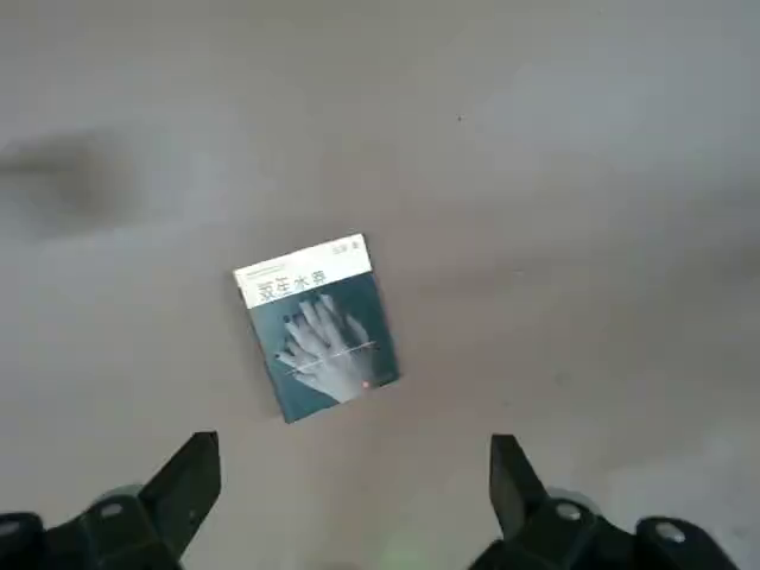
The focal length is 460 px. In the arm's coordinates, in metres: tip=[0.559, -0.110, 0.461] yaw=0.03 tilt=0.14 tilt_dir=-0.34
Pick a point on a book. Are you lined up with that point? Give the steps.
Book: pixel (312, 302)
Spot straight below the gripper: (336, 270)
Gap right in the image ≈ -0.030 m
Gap up in the image ≈ -0.039 m
Image right, in the arm's axes = (cos(yaw), sin(yaw)) = (cos(0.03), sin(0.03)) = (1.000, 0.030)
Image up, in the arm's axes = (-sin(yaw), cos(yaw)) = (-0.030, 1.000)
Move = gap right × image right + gap up × image up = -0.030 × (1.000, 0.030) + (-0.039) × (-0.030, 1.000) = (-0.029, -0.040) m
Goal = tip + move = (0.559, -0.110) + (-0.029, -0.040) = (0.530, -0.150) m
Length of the move = √((-0.029)² + (-0.040)²) = 0.049 m
Lined up (within 0.02 m)? 0.049 ≥ 0.02, so no
